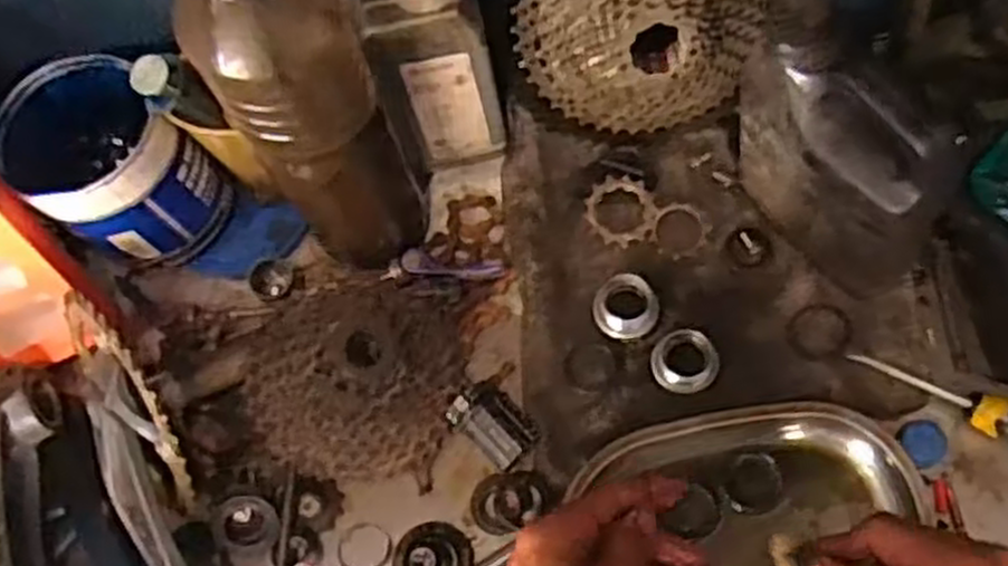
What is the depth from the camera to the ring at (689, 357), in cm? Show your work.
Edge pixels: (649, 361), (720, 361)
True size across the view ≈ 4.7 cm
Size in the image = 720 - 649 = 71 px
Focal length ≈ 890 px
Distance from the camera = focal length * true size / size in the image = 890 * 4.7 / 71 = 58.9 cm
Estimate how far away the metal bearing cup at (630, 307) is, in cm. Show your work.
Edge pixels: (591, 307), (661, 307)
True size across the view ≈ 4.6 cm
Size in the image = 661 - 591 = 70 px
Distance from the camera = focal length * true size / size in the image = 890 * 4.6 / 70 = 58.5 cm
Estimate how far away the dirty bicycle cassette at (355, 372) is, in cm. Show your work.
Edge pixels: (240, 383), (467, 383)
True size across the view ≈ 14.1 cm
Size in the image = 467 - 240 = 227 px
Distance from the camera = focal length * true size / size in the image = 890 * 14.1 / 227 = 55.3 cm
